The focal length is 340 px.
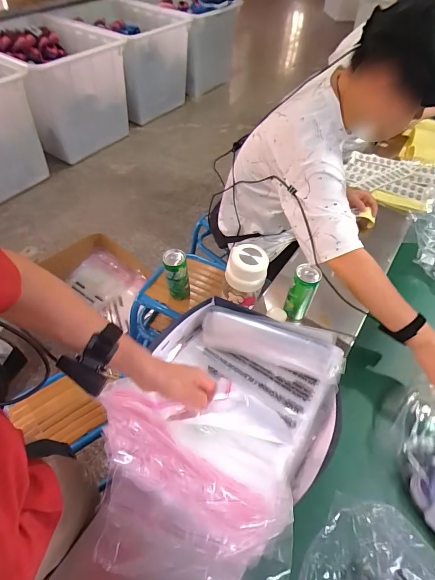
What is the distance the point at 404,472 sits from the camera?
0.623m

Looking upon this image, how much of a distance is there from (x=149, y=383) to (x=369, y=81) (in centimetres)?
71.2

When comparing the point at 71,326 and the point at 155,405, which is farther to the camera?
the point at 155,405

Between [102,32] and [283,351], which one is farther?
[102,32]

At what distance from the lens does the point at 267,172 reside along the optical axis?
2.814ft

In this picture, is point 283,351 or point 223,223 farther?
point 223,223

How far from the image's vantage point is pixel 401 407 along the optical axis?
67.0 cm

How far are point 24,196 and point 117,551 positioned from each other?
2402mm

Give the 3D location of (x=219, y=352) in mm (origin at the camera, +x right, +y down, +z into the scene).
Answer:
(3, 125, 681)

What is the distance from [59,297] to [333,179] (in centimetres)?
60.1

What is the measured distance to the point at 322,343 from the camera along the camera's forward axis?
608mm

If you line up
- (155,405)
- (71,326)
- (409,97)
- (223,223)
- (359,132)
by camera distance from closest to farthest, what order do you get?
(71,326)
(155,405)
(409,97)
(223,223)
(359,132)

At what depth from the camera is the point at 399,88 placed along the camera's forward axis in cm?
69.4

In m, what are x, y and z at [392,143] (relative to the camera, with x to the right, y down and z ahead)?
(0.702, -0.589, 1.357)

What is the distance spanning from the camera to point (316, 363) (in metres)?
0.599

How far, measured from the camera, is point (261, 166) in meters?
0.867

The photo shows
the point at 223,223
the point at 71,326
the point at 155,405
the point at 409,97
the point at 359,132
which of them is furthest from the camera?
the point at 359,132

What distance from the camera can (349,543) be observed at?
478 millimetres

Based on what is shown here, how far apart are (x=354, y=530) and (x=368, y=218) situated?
80.0cm

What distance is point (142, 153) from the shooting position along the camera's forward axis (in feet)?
7.704

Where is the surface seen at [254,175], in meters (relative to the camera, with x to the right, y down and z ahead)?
(0.099, -0.305, 0.904)

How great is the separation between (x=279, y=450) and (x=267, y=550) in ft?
0.554

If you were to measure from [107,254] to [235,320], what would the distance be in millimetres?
1168
